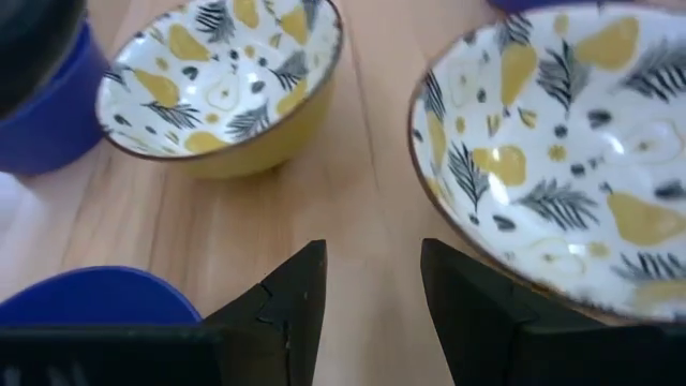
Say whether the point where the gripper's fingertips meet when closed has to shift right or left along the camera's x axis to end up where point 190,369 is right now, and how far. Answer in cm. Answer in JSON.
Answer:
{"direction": "left", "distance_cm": 2.6}

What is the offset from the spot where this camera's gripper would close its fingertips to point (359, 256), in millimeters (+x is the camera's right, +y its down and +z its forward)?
(-4, 9, 50)

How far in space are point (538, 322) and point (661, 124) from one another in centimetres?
12.8

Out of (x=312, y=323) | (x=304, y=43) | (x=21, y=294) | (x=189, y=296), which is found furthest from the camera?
(x=304, y=43)

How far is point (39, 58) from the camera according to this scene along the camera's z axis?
0.617 ft

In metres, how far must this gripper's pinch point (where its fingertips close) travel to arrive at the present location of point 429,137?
0.049

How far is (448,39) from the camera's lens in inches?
8.93

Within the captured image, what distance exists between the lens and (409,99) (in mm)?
205

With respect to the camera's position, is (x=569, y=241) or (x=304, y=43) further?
(x=304, y=43)

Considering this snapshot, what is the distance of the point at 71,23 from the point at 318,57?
0.151m

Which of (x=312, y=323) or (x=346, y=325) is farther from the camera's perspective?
(x=346, y=325)

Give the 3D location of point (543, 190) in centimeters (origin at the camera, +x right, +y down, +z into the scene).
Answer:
(8.7, -0.3, 15.2)

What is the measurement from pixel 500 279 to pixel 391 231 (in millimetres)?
88

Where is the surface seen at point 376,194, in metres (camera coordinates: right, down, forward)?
(0.016, -0.001, 0.176)

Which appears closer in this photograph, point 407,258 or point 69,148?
point 407,258

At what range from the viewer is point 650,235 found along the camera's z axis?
12.8cm

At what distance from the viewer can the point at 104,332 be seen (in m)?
0.035

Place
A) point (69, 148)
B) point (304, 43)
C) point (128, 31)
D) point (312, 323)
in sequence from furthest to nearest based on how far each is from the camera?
point (128, 31) → point (69, 148) → point (304, 43) → point (312, 323)

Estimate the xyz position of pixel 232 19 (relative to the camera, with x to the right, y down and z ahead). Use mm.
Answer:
(-67, -104, 203)

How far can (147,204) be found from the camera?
199 mm

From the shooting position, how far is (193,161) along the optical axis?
13.9cm

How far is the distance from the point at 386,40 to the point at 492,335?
218 mm

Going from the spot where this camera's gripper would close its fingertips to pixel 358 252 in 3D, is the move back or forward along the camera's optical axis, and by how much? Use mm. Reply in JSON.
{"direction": "forward", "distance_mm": 52}

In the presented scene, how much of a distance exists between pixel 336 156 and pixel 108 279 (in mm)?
118

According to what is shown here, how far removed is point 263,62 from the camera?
0.214 m

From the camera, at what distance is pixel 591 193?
14.5 centimetres
